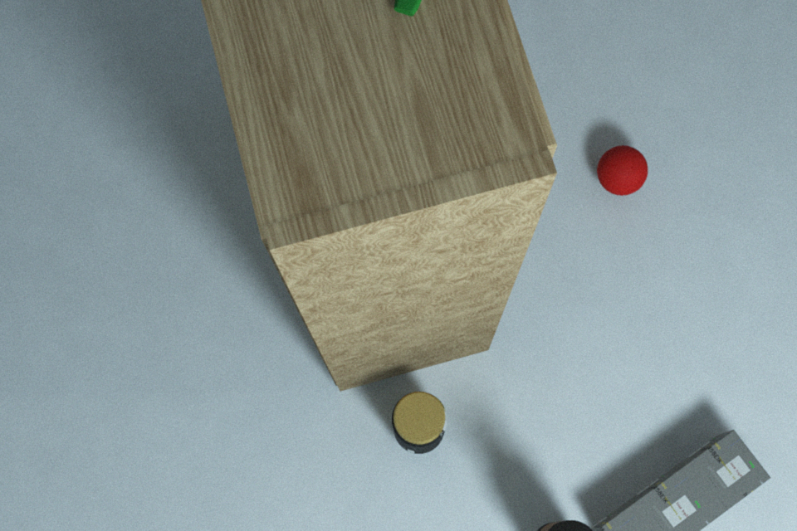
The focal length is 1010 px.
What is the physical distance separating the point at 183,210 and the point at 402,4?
2.421 ft

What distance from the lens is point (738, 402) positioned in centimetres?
130.1

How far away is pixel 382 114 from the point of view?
69.9 centimetres

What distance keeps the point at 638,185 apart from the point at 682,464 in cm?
36.2

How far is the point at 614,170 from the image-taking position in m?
1.322

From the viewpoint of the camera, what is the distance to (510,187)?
689 millimetres

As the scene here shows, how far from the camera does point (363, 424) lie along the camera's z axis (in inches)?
51.22

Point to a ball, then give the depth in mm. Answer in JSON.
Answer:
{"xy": [622, 170], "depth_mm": 1318}

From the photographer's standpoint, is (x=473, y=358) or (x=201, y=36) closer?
(x=473, y=358)

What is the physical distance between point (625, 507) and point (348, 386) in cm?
37.1

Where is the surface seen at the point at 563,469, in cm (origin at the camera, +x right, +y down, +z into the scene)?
(20.9, 25.8, 128.2)

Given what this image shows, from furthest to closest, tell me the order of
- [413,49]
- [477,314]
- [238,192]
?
[238,192], [477,314], [413,49]

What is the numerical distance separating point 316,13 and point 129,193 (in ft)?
2.431

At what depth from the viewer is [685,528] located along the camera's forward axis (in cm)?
119.4

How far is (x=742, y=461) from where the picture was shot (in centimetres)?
121.4

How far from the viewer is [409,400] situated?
1.185 metres

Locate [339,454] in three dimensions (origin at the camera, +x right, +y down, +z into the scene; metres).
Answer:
(-0.076, 0.241, 1.291)

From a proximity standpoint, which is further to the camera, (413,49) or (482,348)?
(482,348)
